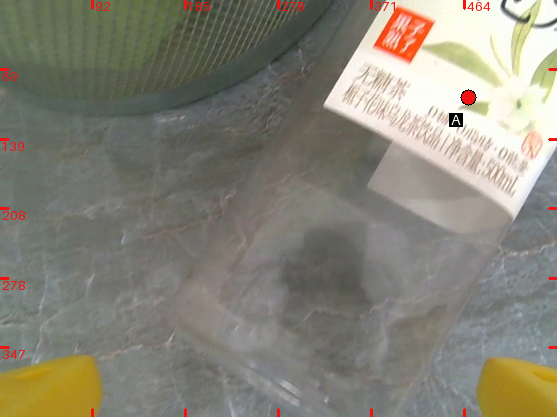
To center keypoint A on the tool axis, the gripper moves 4.4 centimeters to the right and 6.1 centimeters up.
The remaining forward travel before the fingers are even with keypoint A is 3.1 centimeters.
